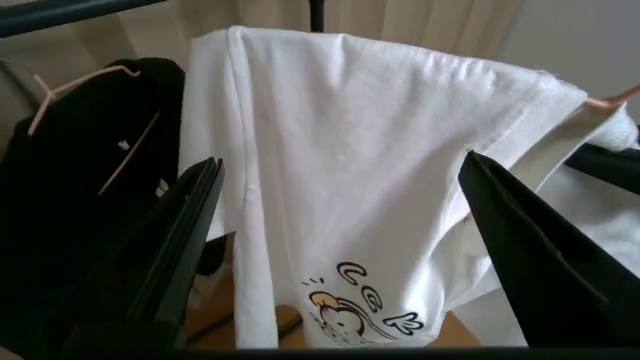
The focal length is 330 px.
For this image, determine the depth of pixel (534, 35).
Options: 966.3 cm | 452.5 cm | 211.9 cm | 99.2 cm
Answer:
99.2 cm
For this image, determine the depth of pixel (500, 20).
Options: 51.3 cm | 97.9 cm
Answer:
97.9 cm
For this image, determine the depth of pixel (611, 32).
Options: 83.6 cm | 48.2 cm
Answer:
83.6 cm
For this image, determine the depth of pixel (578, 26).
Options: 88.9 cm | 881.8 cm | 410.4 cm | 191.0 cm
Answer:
88.9 cm
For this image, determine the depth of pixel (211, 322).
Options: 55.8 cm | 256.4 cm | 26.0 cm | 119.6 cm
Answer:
119.6 cm
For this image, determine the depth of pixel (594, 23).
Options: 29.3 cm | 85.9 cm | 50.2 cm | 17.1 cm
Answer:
85.9 cm
